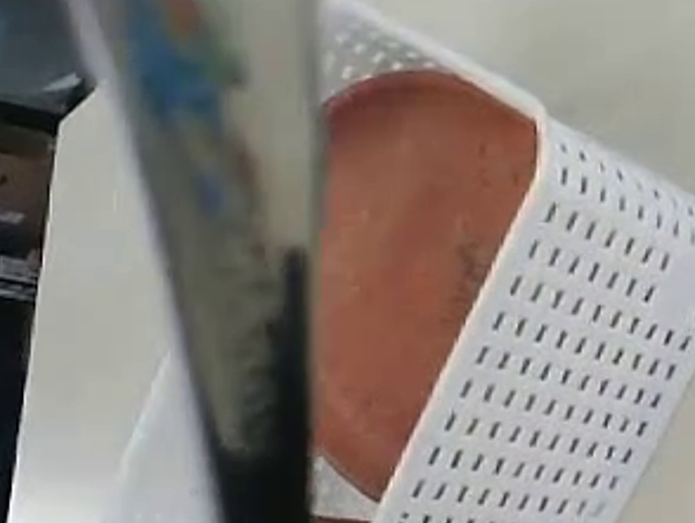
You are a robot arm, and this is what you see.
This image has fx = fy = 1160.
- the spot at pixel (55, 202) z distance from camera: 34.4 inches.
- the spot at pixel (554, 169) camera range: 11.0 inches.
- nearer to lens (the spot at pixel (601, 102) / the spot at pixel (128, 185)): The spot at pixel (601, 102).
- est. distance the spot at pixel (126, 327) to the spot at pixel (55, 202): 7.9 inches.
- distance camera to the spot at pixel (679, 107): 14.3 inches.
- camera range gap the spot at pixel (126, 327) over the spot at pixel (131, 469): 11.0 inches.
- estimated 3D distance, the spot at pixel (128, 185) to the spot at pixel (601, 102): 16.8 inches.
